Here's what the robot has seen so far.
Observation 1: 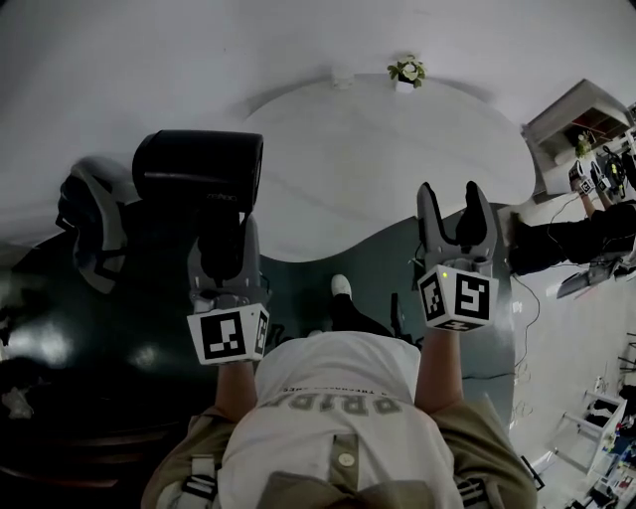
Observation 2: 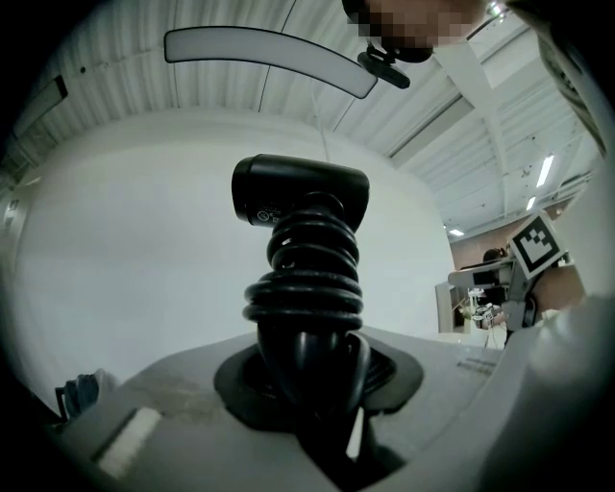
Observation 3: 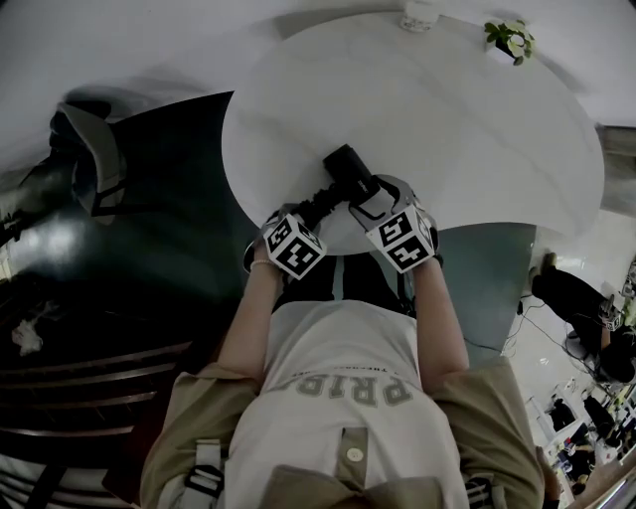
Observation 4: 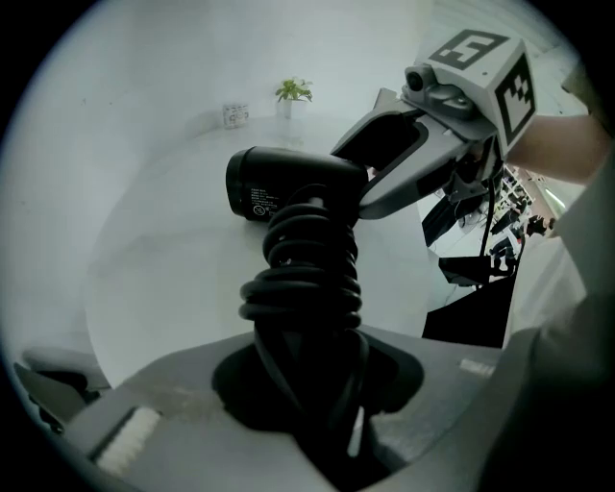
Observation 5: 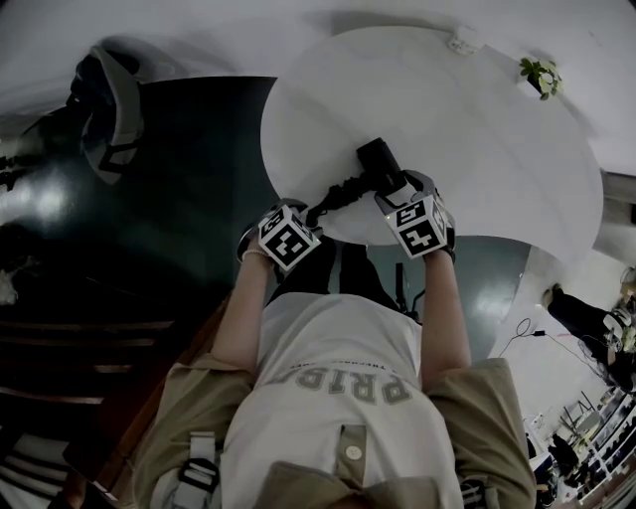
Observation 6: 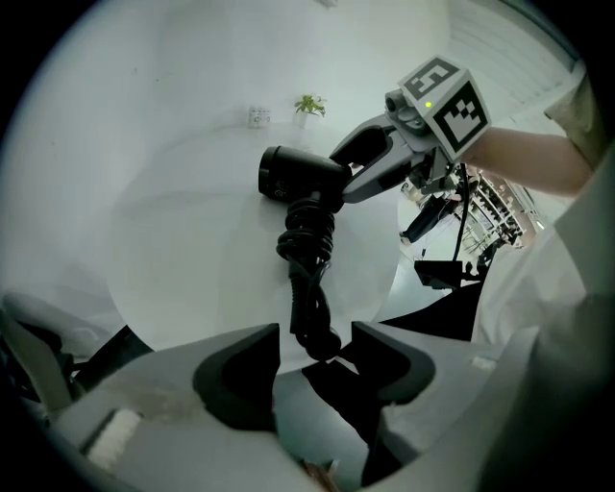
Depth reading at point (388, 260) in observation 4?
Estimated at 16.9 centimetres.
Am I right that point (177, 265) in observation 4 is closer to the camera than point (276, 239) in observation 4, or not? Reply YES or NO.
NO
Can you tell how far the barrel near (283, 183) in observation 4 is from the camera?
Estimated at 11.9 centimetres.
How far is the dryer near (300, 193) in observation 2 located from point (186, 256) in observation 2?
My estimate is 67.1 centimetres.
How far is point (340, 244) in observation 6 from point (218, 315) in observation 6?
Roughly 18.2 centimetres in a straight line.
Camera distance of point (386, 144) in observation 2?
Somewhere near 130.2 centimetres.
